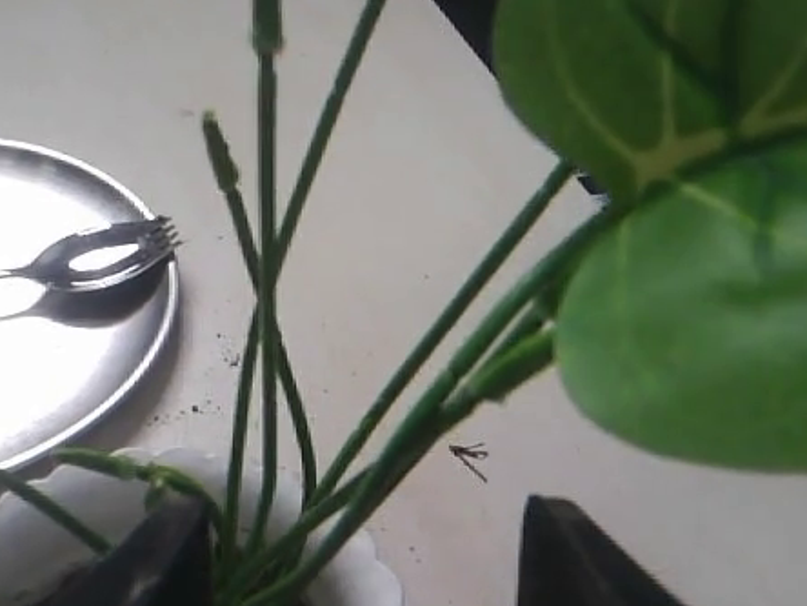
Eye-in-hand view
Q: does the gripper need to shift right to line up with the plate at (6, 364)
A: no
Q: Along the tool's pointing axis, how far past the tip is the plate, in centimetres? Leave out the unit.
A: 25.4
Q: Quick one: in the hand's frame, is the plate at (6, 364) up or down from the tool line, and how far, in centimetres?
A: down: 7.9
